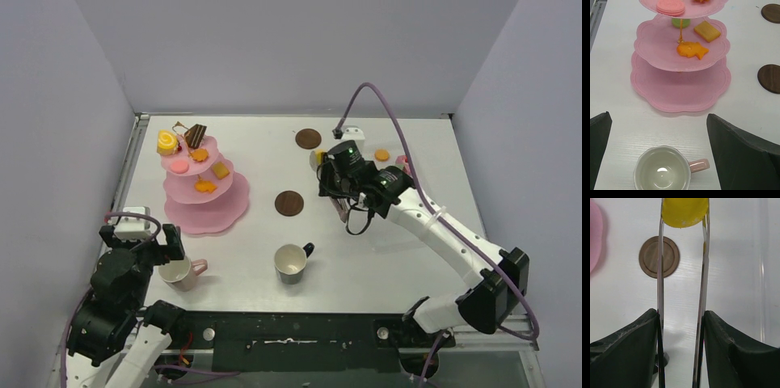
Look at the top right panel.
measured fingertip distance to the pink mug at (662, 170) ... 174 mm.
